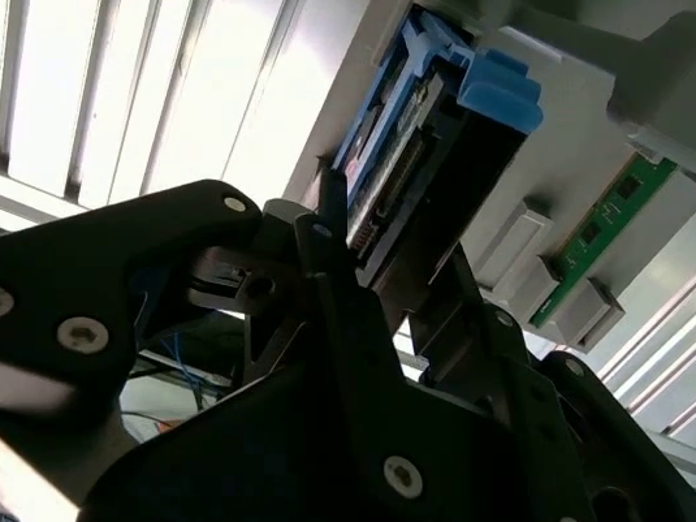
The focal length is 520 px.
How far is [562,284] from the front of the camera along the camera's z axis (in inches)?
10.98

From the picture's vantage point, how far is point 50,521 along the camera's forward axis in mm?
61

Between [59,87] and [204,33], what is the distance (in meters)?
0.084

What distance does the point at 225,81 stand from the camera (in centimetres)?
25.9

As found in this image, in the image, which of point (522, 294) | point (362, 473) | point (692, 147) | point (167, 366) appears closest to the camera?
point (362, 473)

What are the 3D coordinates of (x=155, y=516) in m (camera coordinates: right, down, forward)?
(-0.021, 0.028, 0.056)

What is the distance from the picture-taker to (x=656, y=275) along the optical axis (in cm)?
30.8

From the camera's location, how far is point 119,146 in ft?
0.917

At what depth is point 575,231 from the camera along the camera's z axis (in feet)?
0.934

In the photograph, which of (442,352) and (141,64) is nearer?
(442,352)

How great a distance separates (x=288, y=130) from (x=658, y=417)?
0.330m

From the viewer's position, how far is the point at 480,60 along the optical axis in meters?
0.102

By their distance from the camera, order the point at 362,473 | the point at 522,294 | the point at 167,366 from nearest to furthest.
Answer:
the point at 362,473, the point at 522,294, the point at 167,366

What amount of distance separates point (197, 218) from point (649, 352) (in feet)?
1.110

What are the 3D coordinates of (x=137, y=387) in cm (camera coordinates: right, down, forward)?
(-54.3, 32.6, 131.6)

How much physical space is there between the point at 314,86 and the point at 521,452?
0.220 metres

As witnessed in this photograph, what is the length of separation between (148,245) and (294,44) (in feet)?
0.628

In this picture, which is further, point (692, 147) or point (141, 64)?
point (141, 64)

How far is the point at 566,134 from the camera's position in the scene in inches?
10.22

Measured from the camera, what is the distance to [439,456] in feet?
0.239

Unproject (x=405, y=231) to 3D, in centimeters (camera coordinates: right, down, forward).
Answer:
(1.4, -0.7, 12.3)

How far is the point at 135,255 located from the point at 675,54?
121 mm

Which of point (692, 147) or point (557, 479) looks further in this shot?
point (692, 147)
